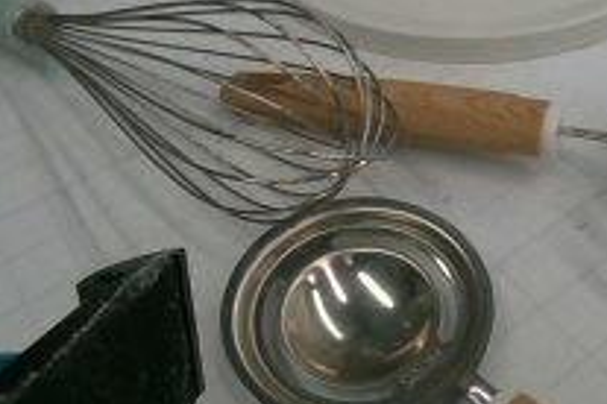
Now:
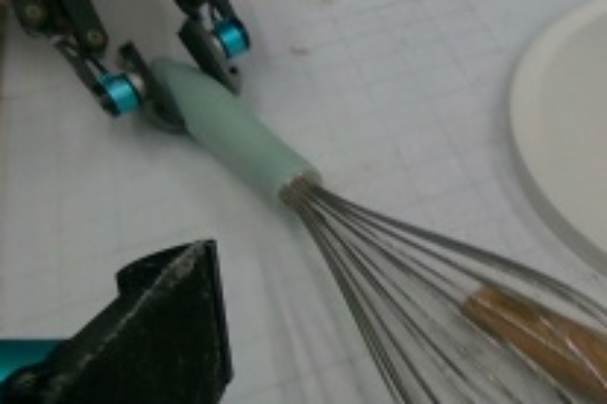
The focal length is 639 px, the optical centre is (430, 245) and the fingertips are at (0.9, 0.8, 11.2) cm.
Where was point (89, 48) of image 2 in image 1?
out of view
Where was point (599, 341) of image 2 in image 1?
[341, 79]
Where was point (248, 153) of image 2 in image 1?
out of view
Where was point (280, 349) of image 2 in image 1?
[42, 171]
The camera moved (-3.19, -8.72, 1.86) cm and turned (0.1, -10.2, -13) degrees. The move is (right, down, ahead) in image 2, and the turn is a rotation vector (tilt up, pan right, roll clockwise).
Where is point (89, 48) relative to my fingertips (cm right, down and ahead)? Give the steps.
Match in image 1: out of view, so can't triangulate
Depth ≈ 25.3 cm
Right of the camera = (x - centre x) × depth / focal length = (89 - 430) × 25.3 / 639 = -13.5 cm
Down from the camera = (y - centre y) × depth / focal length = (48 - 245) × 25.3 / 639 = -7.8 cm
From the fingertips = (right, down, depth) - fingertips = (-13.5, -7.8, 25.3) - (0.9, 0.8, 11.2) = (-14.4, -8.6, 14.1) cm
Between the fingers? no
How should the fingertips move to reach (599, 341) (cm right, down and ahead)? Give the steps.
Match in image 1: (341, 79)
Lens distortion: small
Without the rotation = (341, 79) rotated by (-0.1, 10.2, 13) degrees = (494, 78)
Disparity in y = 78 - 341 = -263 px
Pixels from centre = 78 - 245 = -167 px
Depth = (focal length × move down - pixels from centre × move ahead) / disparity = (639 × (-8.72) - (-167) × 1.86) / (-263) = (-5572.08 - (-310.62)) / (-263) = -5261.46 / (-263) = 20.0 cm
Right of the camera = (x - centre x) × depth / focal length = (599 - 430) × 20.0 / 639 = 5.3 cm
Down from the camera = (y - centre y) × depth / focal length = (341 - 245) × 20.0 / 639 = 3.0 cm
From the fingertips = (right, down, depth) - fingertips = (5.3, 3.0, 20.0) - (0.9, 0.8, 11.2) = (4.4, 2.2, 8.8) cm
Between the fingers? no
